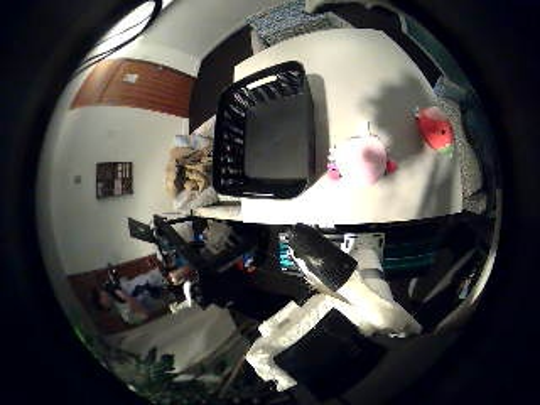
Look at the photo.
Please compare the black slatted container located at [270, 132] and the spot at pixel [208, 216] and say which is nearer to the camera. -> the black slatted container located at [270, 132]
Ranking the spot at pixel [378, 252] and the spot at pixel [196, 110] by distance from the camera, which comes out farther? -> the spot at pixel [196, 110]
Which object lies further away from the lens, the spot at pixel [255, 124] or the spot at pixel [186, 247]? -> the spot at pixel [186, 247]
What's the distance from my viewpoint to the spot at pixel [372, 211]? -> 11.0 inches
Give me the range from the camera to the spot at pixel [176, 132]. -> 79.8 inches
I need the actual distance from the spot at pixel [372, 211] to the black slatted container located at [270, 132], not the on-screen one. -> 15.6 inches
